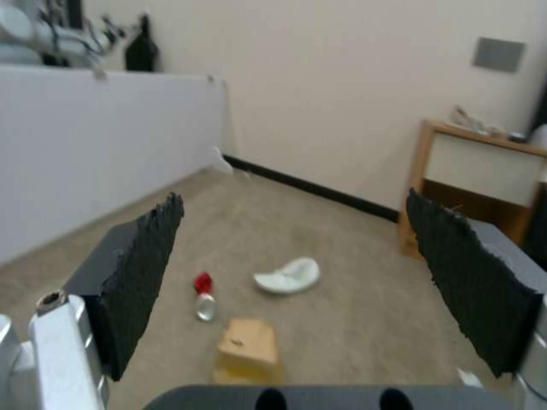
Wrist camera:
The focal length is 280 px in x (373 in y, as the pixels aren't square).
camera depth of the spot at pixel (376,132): 58 in
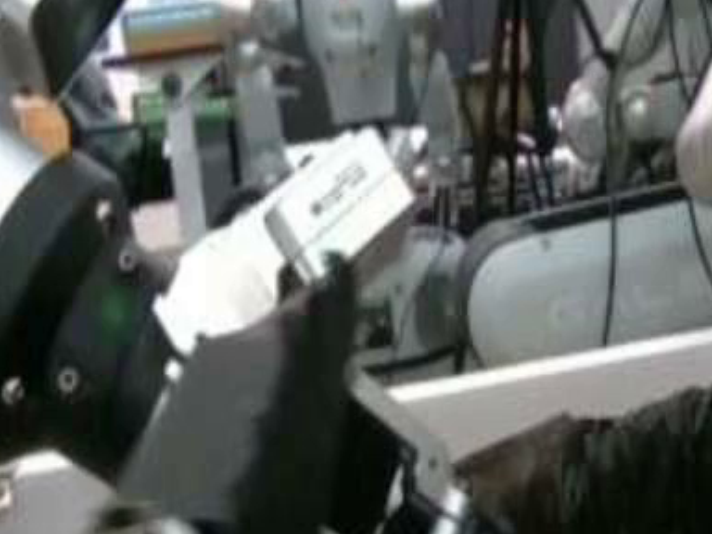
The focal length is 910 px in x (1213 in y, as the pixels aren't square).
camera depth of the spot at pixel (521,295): 43 in
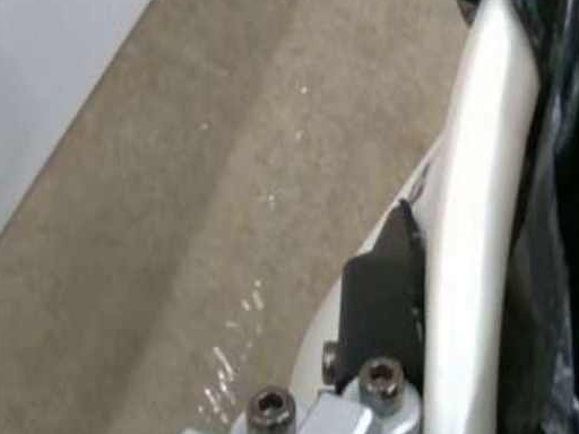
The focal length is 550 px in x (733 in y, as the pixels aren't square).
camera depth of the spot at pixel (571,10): 4 in
